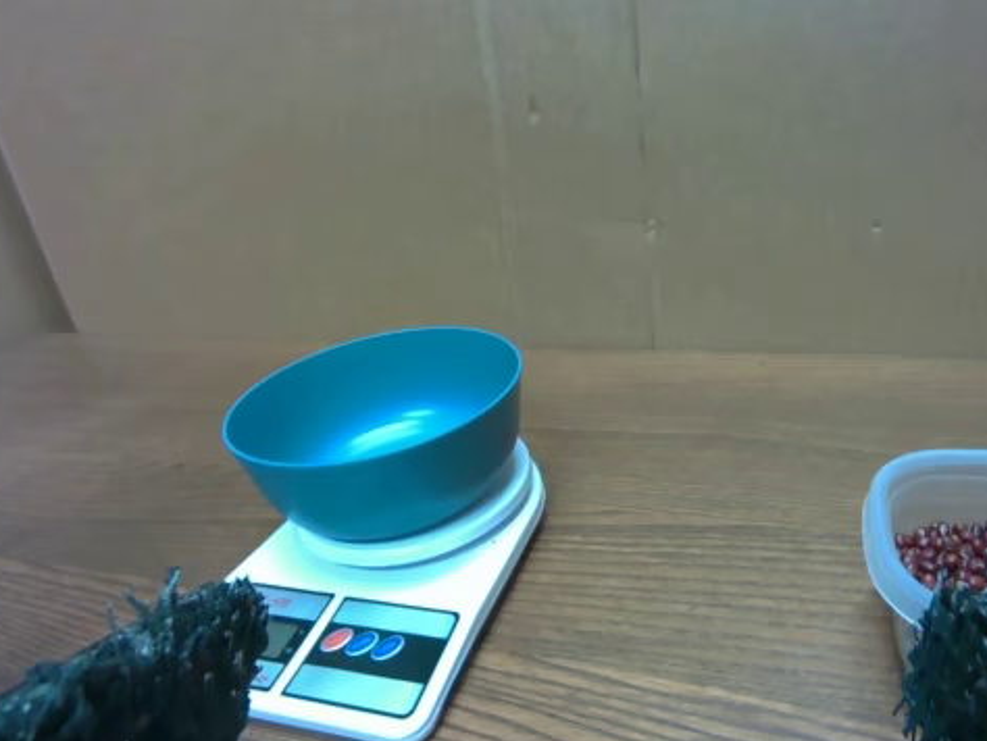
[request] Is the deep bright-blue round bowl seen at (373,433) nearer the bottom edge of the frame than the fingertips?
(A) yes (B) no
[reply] B
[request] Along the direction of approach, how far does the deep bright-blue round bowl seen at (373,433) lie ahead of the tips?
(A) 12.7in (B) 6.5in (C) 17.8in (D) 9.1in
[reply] A
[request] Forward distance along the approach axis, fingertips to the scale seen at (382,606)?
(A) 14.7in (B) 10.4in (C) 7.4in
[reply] C
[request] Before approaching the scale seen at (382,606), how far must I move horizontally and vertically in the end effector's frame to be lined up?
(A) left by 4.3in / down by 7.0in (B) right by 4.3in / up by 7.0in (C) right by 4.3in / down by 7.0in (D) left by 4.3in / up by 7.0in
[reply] A
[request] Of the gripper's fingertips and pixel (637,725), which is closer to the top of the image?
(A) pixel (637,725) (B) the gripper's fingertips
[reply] B
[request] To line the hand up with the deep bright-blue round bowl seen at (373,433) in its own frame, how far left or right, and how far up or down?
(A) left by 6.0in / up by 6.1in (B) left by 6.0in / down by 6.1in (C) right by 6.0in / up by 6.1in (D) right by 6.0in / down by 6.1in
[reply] B
